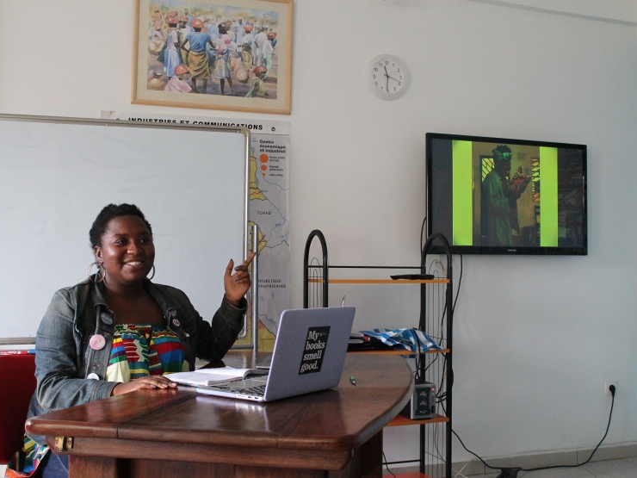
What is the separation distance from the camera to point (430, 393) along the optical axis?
2.96 meters

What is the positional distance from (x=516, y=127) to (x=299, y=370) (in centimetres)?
292

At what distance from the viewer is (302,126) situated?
3364 millimetres

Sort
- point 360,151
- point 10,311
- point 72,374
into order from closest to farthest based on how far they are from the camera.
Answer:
point 72,374, point 10,311, point 360,151

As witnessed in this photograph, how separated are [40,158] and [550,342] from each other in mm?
2962

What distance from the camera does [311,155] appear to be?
11.1 feet

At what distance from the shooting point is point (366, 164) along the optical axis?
345cm

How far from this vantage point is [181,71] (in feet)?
10.5

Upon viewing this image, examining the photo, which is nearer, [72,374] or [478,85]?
[72,374]

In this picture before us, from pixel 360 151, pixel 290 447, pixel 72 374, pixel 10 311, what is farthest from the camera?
pixel 360 151

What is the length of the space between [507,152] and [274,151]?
1.37 m

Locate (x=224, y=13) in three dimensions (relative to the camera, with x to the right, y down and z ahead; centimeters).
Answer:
(-49, -118, 327)

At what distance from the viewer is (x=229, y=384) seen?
133 cm

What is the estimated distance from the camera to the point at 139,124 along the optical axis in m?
2.86

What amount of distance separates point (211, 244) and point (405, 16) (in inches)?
69.3

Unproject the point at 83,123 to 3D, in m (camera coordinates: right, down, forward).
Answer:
(-1.05, -0.52, 2.81)

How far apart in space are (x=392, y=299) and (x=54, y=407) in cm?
223

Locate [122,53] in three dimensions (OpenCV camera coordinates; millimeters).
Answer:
(-982, -928, 3143)

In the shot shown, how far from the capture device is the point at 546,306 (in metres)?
3.75

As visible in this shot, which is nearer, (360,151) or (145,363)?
(145,363)

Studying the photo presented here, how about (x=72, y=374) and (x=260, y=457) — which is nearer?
(x=260, y=457)

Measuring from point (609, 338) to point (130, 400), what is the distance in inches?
135

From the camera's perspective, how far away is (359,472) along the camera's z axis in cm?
160
